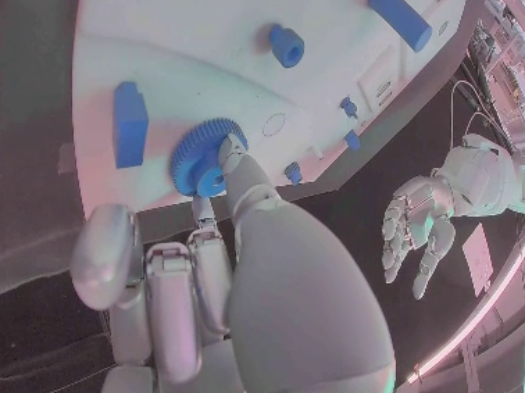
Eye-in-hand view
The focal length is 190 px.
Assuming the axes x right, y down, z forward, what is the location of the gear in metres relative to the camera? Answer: -0.035, -0.037, 0.119
